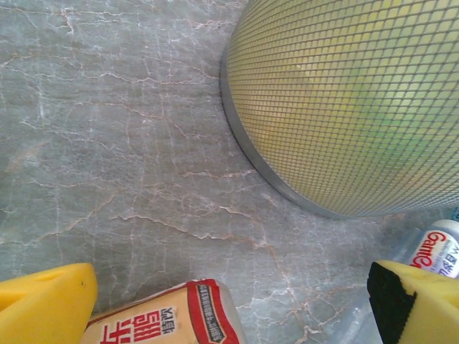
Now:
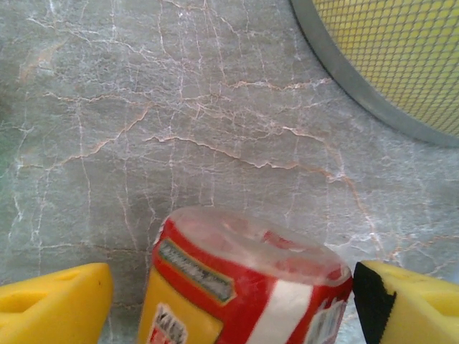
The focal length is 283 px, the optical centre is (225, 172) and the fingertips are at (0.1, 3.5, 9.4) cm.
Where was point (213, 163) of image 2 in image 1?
[165, 236]
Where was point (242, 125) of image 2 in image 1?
[189, 205]
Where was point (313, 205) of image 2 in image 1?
[243, 267]
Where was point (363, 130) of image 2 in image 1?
[279, 207]
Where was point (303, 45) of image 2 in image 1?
[234, 145]
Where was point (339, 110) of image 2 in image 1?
[261, 193]
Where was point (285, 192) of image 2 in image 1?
[222, 258]
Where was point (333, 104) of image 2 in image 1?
[257, 188]
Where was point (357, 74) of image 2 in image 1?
[271, 169]
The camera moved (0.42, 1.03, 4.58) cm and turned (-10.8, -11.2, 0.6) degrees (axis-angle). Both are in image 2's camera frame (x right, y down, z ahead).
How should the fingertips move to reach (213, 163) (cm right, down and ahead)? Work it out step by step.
In image 1: (165, 236)
Lens distortion: small
Without the rotation = (165, 236) rotated by (10.8, 11.2, -0.6) degrees = (222, 181)
Shift in y = 181 − 163 = 18 px
Pixels from centre = 181 − 172 = 9 px
Depth = (focal length × move down − pixels from centre × move ahead) ÷ shift = (283 × 1.03 − 9 × 4.58) ÷ 18 = (291.49 − 41.22) ÷ 18 = 250.27 ÷ 18 = 13.9 cm
Right of the camera = (x − centre x) × depth ÷ focal length = (213 − 225) × 13.9 ÷ 283 = -0.6 cm
Down from the camera = (y − centre y) × depth ÷ focal length = (163 − 172) × 13.9 ÷ 283 = -0.4 cm
Offset = (right, down, depth) − fingertips = (-0.6, -0.4, 13.9) − (0.1, 3.5, 9.4) = (-0.7, -3.9, 4.5) cm
If I closed now, would that point be between the fingertips? no
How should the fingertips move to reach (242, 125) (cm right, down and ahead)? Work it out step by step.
In image 1: (189, 205)
Lens distortion: small
Without the rotation = (189, 205) rotated by (10.8, 11.2, -0.6) degrees = (245, 151)
Shift in y = 151 − 125 = 26 px
Pixels from centre = 151 − 172 = -21 px
Depth = (focal length × move down − pixels from centre × move ahead) ÷ shift = (283 × 1.03 − (-21) × 4.58) ÷ 26 = (291.49 − (-96.18)) ÷ 26 = 387.67 ÷ 26 = 14.9 cm
Right of the camera = (x − centre x) × depth ÷ focal length = (242 − 225) × 14.9 ÷ 283 = 0.9 cm
Down from the camera = (y − centre y) × depth ÷ focal length = (125 − 172) × 14.9 ÷ 283 = -2.5 cm
Offset = (right, down, depth) − fingertips = (0.9, -2.5, 14.9) − (0.1, 3.5, 9.4) = (0.8, -6.0, 5.5) cm
If I closed now, would that point be between the fingertips? no
